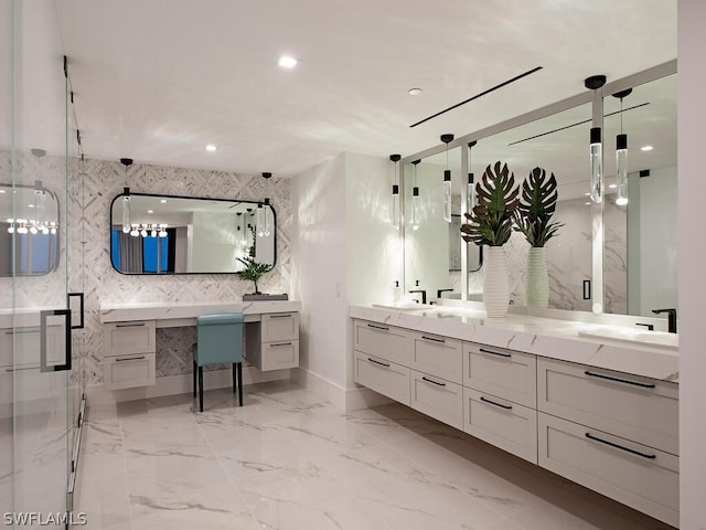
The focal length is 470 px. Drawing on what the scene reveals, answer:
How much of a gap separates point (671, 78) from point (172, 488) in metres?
3.45

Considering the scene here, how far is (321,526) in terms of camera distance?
229 centimetres

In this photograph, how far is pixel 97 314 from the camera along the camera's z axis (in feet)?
14.4

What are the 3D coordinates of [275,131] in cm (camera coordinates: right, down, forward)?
(-59, -100, 353)

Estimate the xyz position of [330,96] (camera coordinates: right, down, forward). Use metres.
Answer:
(-0.14, -1.02, 2.84)

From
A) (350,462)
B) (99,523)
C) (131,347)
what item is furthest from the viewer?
(131,347)

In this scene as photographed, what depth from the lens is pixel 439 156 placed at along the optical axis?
398 cm

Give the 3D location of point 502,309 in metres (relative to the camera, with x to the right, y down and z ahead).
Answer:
(0.99, 0.30, 3.11)

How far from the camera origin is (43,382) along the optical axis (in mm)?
1475

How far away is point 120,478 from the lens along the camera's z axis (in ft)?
9.23

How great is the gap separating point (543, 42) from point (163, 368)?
4236 mm

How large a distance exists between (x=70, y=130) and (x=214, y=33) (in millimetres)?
1221

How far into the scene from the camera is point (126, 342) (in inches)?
154

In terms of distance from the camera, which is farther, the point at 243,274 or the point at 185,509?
the point at 243,274

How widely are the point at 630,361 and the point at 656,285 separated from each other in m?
0.77

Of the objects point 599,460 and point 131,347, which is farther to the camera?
point 131,347

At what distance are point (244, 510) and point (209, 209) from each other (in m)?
3.20

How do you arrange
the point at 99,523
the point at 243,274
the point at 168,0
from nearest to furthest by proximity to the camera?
the point at 168,0, the point at 99,523, the point at 243,274

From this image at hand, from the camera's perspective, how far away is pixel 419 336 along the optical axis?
10.8 ft

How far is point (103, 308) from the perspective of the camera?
3969 millimetres

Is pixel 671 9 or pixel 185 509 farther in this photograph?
pixel 185 509

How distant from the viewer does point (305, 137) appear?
3.67 meters

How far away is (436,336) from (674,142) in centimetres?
170
